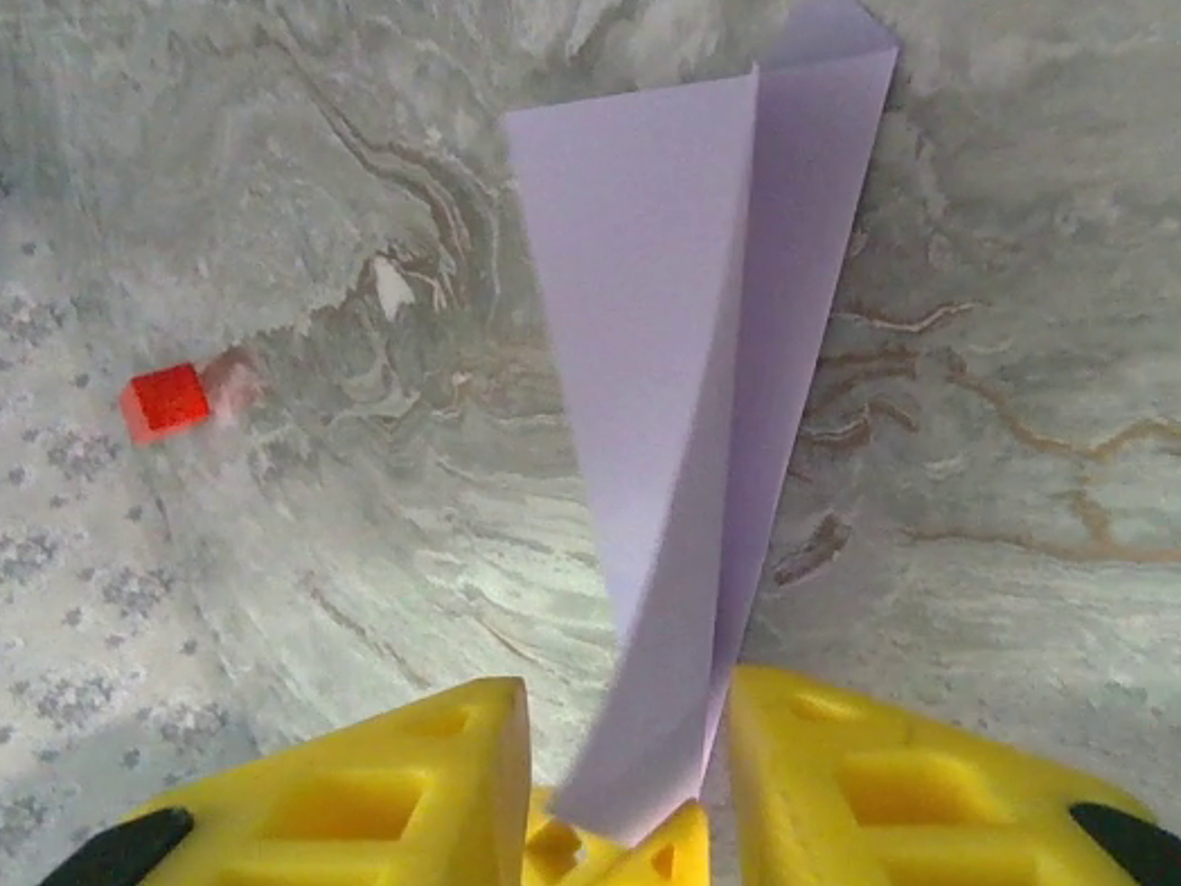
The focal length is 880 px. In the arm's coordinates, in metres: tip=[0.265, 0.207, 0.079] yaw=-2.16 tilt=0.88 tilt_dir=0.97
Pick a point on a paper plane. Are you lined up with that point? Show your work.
Paper plane: pixel (675, 359)
Going straight down, the gripper lands at: (965, 497)
Error right in the picture ≈ -0.060 m
Error up in the picture ≈ 0.004 m
Picture right, in the arm's axes = (cos(yaw), sin(yaw)) = (cos(-2.16), sin(-2.16)) = (-0.556, -0.831)
Picture up, in the arm's axes = (-sin(yaw), cos(yaw)) = (0.831, -0.556)
Move = error right · picture right + error up · picture up = -0.060 · (-0.556, -0.831) + 0.004 · (0.831, -0.556) = (0.037, 0.048) m
Goal = tip + move = (0.265, 0.207) + (0.037, 0.048) = (0.302, 0.255) m
Length of the move = √(0.037² + 0.048²) = 0.061 m
Lined up (within 0.02 m)? 0.061 ≥ 0.02, so no
